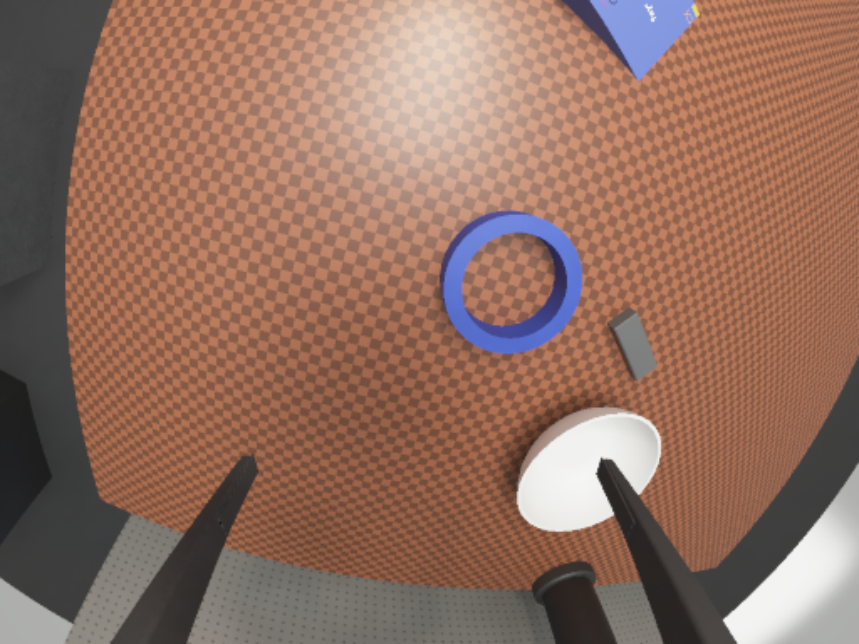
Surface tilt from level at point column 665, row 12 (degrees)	20
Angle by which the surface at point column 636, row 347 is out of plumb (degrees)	90
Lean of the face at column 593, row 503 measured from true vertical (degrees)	26
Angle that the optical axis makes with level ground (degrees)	68
